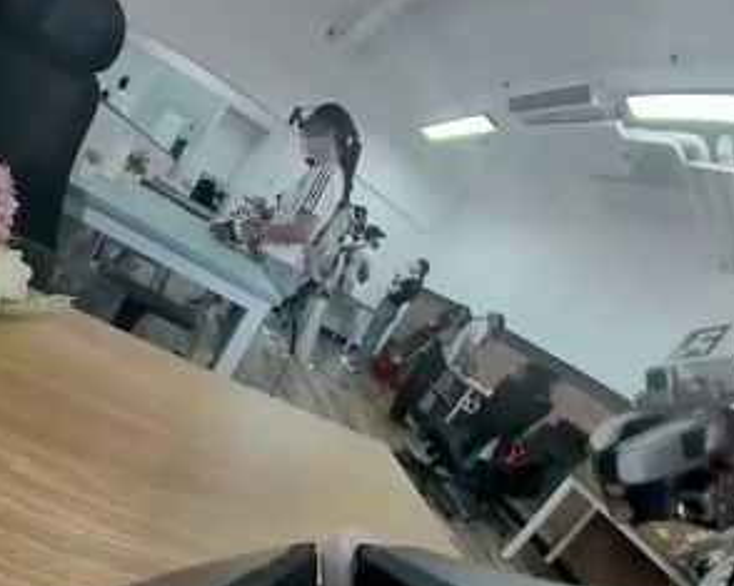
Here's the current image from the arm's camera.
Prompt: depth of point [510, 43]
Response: Around 3.21 meters

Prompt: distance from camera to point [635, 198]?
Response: Around 3.65 meters

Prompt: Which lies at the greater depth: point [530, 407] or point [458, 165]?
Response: Point [458, 165]

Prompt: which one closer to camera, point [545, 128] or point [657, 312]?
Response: Point [657, 312]

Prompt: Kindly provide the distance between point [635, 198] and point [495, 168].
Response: Around 2.20 meters

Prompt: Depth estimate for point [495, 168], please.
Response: Around 5.47 meters

